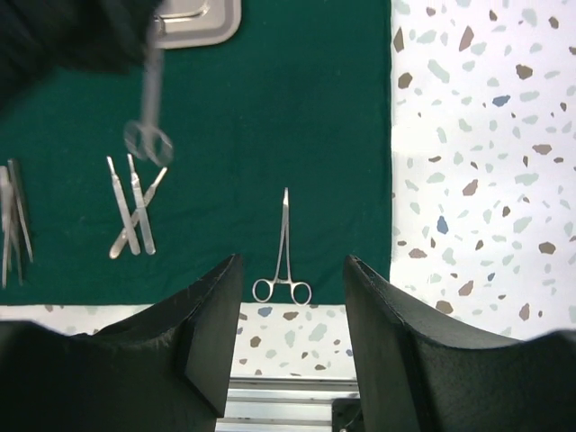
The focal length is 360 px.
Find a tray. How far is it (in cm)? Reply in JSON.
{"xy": [196, 22], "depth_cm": 40.6}
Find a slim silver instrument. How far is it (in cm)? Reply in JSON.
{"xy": [132, 240], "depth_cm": 43.8}
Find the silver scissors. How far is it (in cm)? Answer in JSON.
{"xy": [145, 128], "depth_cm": 42.5}
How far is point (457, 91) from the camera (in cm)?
39.8
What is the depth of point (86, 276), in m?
0.448
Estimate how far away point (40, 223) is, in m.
0.446
